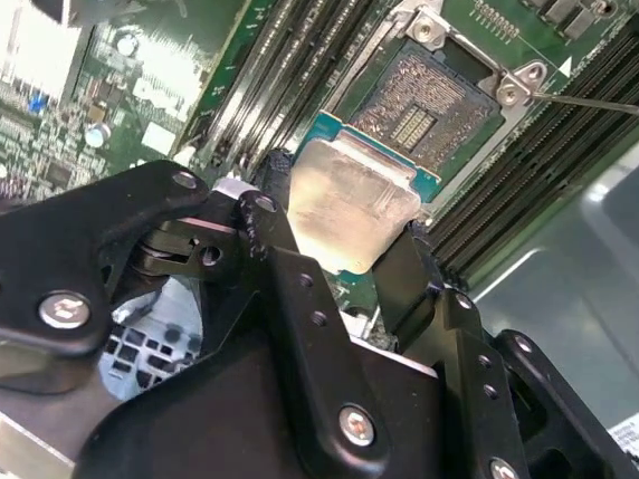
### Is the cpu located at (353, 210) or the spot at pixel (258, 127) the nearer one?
The cpu located at (353, 210).

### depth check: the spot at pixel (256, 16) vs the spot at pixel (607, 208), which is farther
The spot at pixel (607, 208).

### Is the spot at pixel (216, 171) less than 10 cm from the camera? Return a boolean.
False

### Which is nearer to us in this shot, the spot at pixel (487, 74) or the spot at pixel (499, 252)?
The spot at pixel (487, 74).

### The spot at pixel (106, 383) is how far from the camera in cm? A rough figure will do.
6 cm.

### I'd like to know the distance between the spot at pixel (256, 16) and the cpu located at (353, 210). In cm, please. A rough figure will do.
8 cm.

